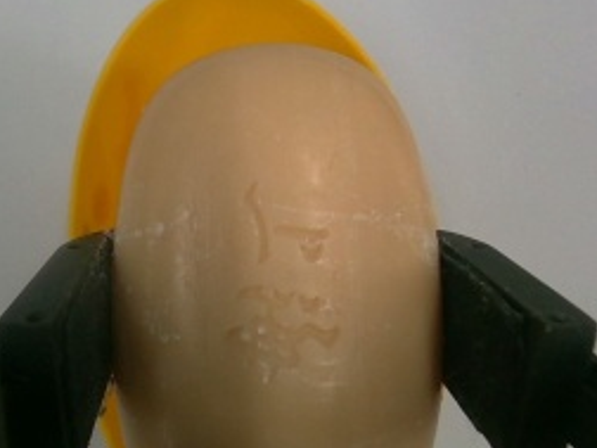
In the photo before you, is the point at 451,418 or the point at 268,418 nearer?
the point at 268,418

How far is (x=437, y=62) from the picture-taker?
0.181 metres

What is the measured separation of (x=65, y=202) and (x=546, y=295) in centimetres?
12.9

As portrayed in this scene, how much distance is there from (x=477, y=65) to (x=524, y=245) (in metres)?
0.062

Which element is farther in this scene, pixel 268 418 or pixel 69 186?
pixel 69 186

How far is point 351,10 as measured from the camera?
178mm

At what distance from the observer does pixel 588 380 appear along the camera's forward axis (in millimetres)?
72

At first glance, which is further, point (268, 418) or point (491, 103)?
point (491, 103)

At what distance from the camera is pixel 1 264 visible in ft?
0.471

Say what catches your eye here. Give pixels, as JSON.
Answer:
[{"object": "yellow dish", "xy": [202, 39]}]

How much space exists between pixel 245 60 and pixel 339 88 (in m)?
0.016

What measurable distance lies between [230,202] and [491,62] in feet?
0.465

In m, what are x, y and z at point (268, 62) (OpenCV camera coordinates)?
(-0.005, -0.027, 0.086)

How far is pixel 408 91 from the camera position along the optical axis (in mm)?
178

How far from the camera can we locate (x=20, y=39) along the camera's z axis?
15.5 cm

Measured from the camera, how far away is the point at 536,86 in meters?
0.187

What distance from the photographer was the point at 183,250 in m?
0.076

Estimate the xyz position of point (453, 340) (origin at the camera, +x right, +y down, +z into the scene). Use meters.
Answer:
(0.025, 0.019, 0.087)
